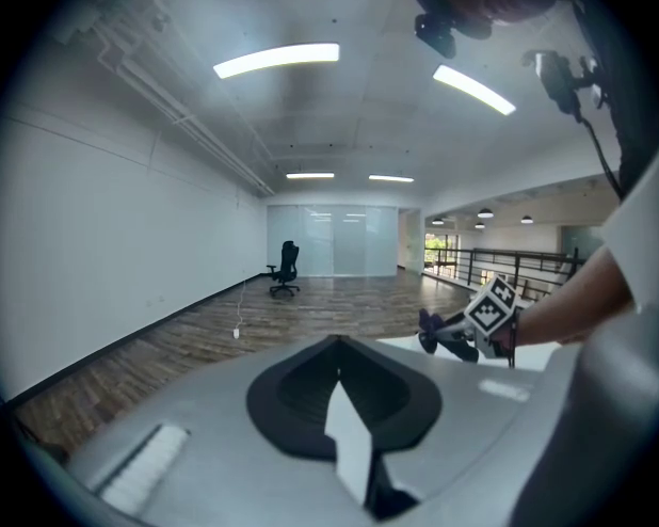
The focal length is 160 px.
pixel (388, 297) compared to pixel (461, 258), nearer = Pixel (388, 297)
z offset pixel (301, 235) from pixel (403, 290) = 131 centimetres
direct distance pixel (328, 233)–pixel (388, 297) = 252 centimetres
